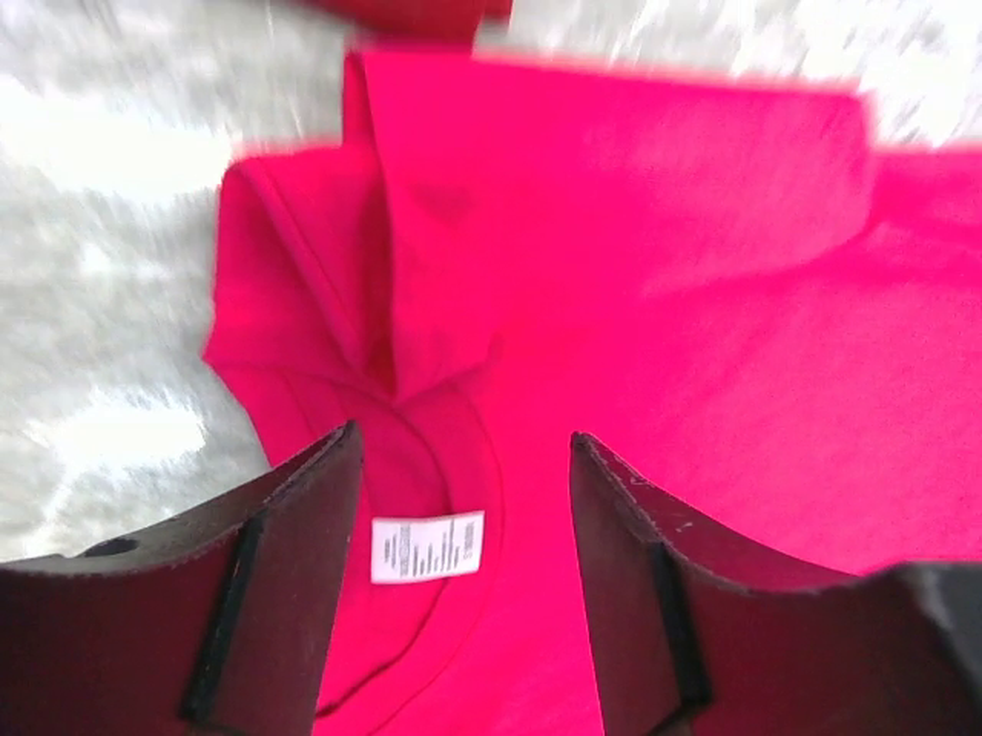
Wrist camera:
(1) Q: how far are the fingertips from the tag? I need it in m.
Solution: 0.093
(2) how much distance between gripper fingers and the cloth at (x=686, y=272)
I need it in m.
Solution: 0.128
